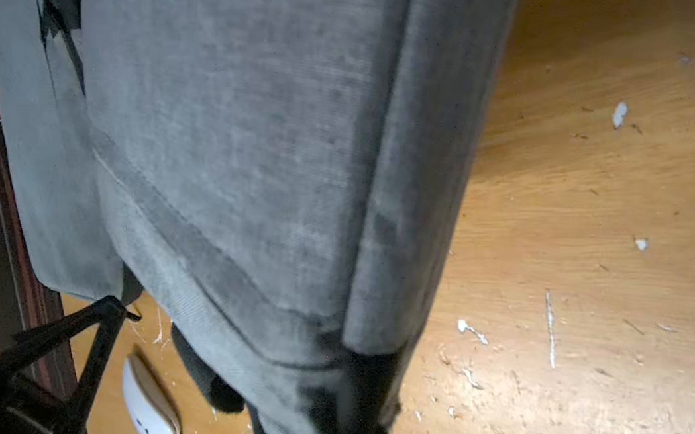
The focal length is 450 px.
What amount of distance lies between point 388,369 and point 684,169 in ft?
0.437

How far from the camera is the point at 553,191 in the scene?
18.2cm

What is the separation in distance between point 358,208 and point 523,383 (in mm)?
169

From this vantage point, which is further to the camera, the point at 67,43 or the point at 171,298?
the point at 67,43

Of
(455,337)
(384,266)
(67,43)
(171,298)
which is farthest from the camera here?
(67,43)

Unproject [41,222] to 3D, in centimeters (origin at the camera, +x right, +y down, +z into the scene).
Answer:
(-37.5, 0.6, 53.4)

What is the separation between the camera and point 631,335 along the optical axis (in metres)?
0.174

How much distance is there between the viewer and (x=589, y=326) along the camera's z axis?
0.600 ft

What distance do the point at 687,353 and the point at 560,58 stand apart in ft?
0.360

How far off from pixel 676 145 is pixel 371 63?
0.140m

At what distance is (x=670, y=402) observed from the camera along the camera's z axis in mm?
170

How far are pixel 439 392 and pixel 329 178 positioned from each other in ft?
0.634

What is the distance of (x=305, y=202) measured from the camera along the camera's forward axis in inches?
3.12

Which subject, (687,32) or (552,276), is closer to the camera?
(687,32)

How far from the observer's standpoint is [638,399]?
177 mm

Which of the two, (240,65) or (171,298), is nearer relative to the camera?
(240,65)

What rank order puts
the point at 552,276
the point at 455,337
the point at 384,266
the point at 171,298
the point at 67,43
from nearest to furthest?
the point at 384,266 → the point at 171,298 → the point at 552,276 → the point at 455,337 → the point at 67,43

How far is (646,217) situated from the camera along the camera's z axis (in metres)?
0.164

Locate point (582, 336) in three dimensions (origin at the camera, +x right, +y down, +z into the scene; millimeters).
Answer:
(95, 45, 186)

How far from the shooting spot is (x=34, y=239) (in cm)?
55.8

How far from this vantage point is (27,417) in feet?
0.763

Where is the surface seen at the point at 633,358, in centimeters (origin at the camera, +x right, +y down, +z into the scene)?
(10.9, 5.0, 17.5)

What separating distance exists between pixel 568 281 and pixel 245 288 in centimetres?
14.4
